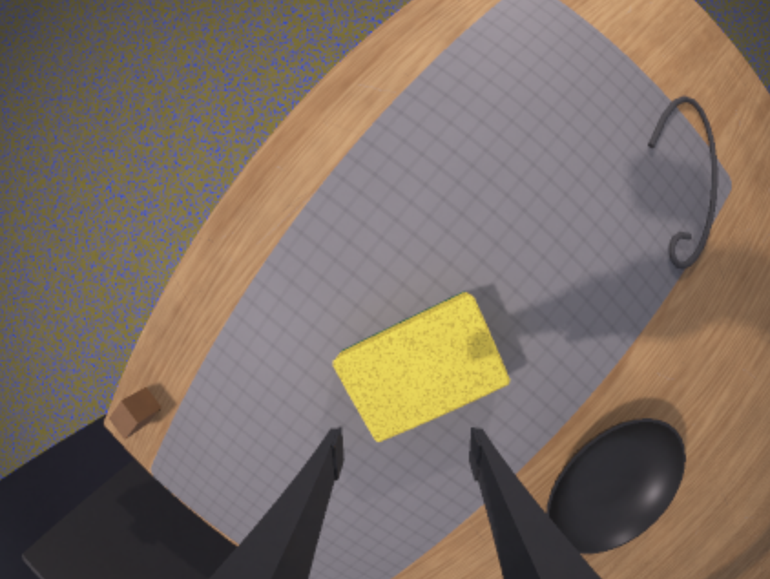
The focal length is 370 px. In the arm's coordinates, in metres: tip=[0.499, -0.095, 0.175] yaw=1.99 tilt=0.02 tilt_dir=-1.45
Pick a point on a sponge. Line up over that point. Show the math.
Sponge: at (422, 368)
Where the gripper would land: (409, 373)
Gap right in the picture ≈ 0.008 m
Gap up in the picture ≈ 0.004 m
Picture right, in the arm's axes = (cos(yaw), sin(yaw)) = (cos(1.99), sin(1.99)) = (-0.407, 0.913)
Picture up, in the arm's axes = (-sin(yaw), cos(yaw)) = (-0.913, -0.407)
Move = gap right × picture right + gap up × picture up = 0.008 × (-0.407, 0.913) + 0.004 × (-0.913, -0.407) = (-0.007, 0.006) m
Goal = tip + move = (0.499, -0.095) + (-0.007, 0.006) = (0.492, -0.089) m
Length of the move = √((-0.007)² + 0.006²) = 0.009 m
Lined up already (within 0.02 m)? 0.009 < 0.02, so yes
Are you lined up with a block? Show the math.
Block: at (134, 413)
Where the gripper would land: (409, 373)
Gap right in the picture ≈ -0.236 m
Gap up in the picture ≈ -0.044 m
Picture right, in the arm's axes = (cos(yaw), sin(yaw)) = (cos(1.99), sin(1.99)) = (-0.407, 0.913)
Picture up, in the arm's axes = (-sin(yaw), cos(yaw)) = (-0.913, -0.407)
Move = gap right × picture right + gap up × picture up = -0.236 × (-0.407, 0.913) + (-0.044) × (-0.913, -0.407) = (0.136, -0.198) m
Goal = tip + move = (0.499, -0.095) + (0.136, -0.198) = (0.635, -0.293) m
Length of the move = √(0.136² + (-0.198)²) = 0.240 m
Lined up (within 0.02 m)? 0.240 ≥ 0.02, so no
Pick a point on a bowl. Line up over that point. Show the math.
Bowl: at (617, 484)
Where the gripper would land: (409, 373)
Gap right in the picture ≈ 0.197 m
Gap up in the picture ≈ -0.123 m
Picture right, in the arm's axes = (cos(yaw), sin(yaw)) = (cos(1.99), sin(1.99)) = (-0.407, 0.913)
Picture up, in the arm's axes = (-sin(yaw), cos(yaw)) = (-0.913, -0.407)
Move = gap right × picture right + gap up × picture up = 0.197 × (-0.407, 0.913) + (-0.123) × (-0.913, -0.407) = (0.032, 0.230) m
Goal = tip + move = (0.499, -0.095) + (0.032, 0.230) = (0.531, 0.135) m
Length of the move = √(0.032² + 0.230²) = 0.232 m
Lined up already (within 0.02 m)? 0.232 ≥ 0.02, so no
